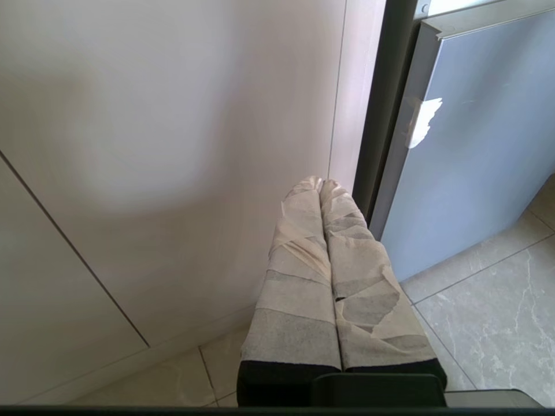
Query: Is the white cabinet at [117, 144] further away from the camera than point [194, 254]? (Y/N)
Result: N
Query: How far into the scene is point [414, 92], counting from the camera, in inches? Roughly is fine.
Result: Around 22 in
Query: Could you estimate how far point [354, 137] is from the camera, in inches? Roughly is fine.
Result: Around 27 in
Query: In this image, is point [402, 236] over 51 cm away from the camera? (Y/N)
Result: Y
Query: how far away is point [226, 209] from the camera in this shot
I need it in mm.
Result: Around 626 mm
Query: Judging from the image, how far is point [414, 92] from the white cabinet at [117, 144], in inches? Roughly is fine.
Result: Around 17 in
